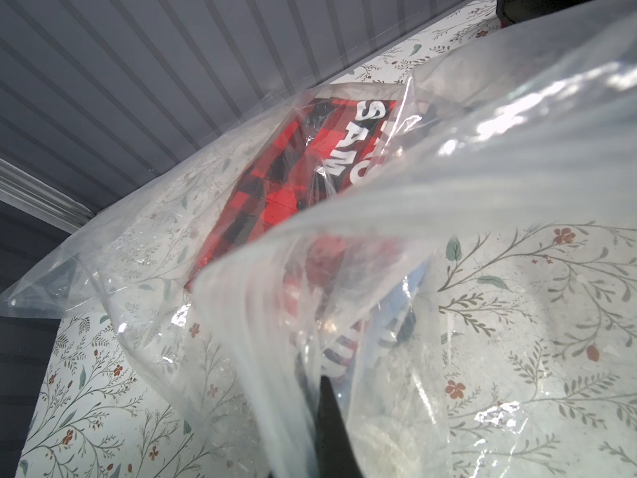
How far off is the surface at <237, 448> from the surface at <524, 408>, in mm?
253 millimeters.
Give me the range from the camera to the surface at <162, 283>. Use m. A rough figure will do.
0.39 meters.
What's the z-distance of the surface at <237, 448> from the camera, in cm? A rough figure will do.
26 centimeters.
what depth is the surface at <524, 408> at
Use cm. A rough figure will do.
21 centimeters.
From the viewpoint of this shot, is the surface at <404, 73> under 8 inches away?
No.
